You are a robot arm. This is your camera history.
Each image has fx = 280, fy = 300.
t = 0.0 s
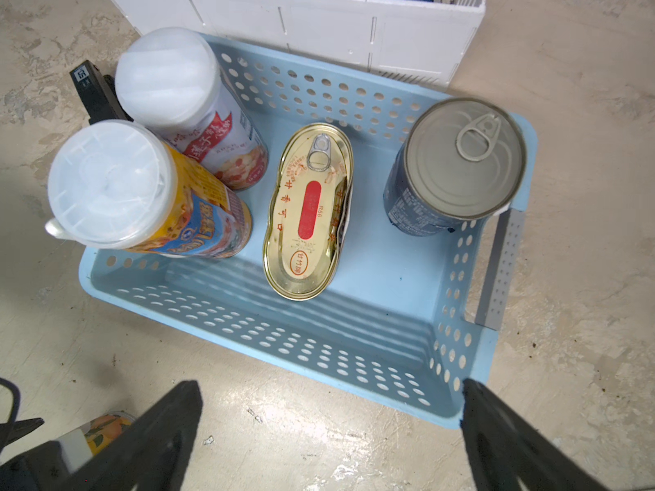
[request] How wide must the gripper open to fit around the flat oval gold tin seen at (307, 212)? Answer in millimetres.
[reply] 70 mm
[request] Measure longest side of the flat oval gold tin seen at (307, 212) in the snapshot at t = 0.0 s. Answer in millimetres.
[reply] 149 mm
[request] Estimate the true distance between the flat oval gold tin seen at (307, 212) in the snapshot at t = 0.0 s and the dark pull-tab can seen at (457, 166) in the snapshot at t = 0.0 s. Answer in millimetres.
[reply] 123 mm
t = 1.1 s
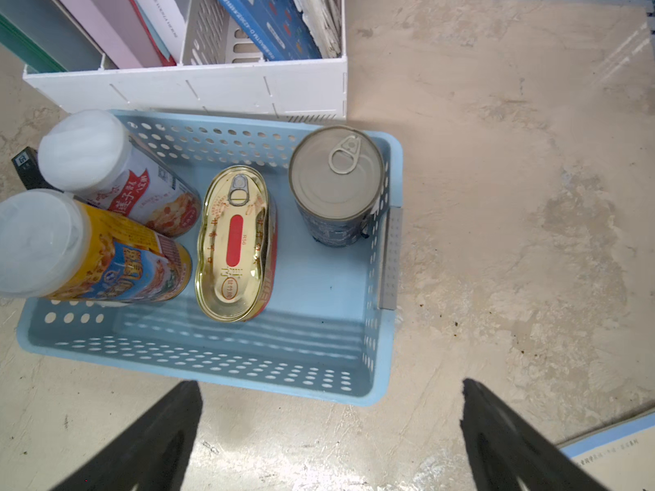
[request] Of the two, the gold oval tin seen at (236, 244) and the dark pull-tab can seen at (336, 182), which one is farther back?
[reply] the gold oval tin
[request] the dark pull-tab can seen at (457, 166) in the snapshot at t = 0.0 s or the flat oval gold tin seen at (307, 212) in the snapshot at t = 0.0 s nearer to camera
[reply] the dark pull-tab can
